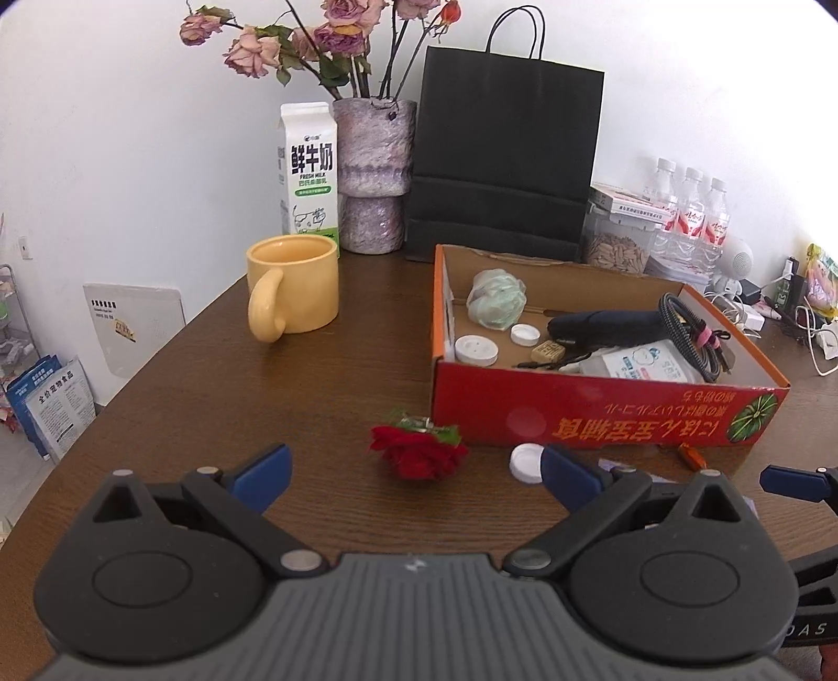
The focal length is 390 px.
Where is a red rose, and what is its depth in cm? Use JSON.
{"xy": [414, 454], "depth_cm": 21.5}
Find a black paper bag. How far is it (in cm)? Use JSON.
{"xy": [507, 131], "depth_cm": 46.9}
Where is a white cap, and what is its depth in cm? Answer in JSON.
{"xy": [525, 462], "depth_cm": 24.5}
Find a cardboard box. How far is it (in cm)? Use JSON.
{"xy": [498, 403], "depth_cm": 24.1}
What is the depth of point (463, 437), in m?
0.263
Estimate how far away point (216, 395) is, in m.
0.294
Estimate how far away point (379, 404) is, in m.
0.302
